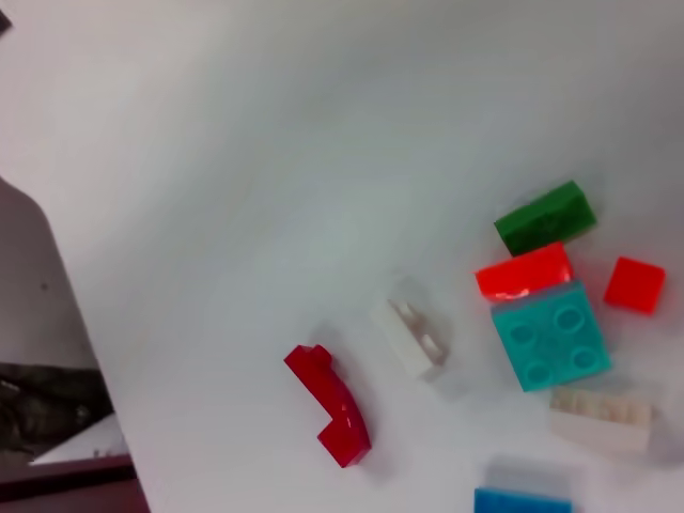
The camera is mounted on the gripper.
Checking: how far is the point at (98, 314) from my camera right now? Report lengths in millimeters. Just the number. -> 310
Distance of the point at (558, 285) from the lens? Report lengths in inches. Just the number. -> 8.8
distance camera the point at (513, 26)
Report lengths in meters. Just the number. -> 0.267
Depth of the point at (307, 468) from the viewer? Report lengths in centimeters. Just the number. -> 25.9
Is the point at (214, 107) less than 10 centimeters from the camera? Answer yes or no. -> no
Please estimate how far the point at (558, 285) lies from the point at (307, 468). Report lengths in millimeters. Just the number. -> 121
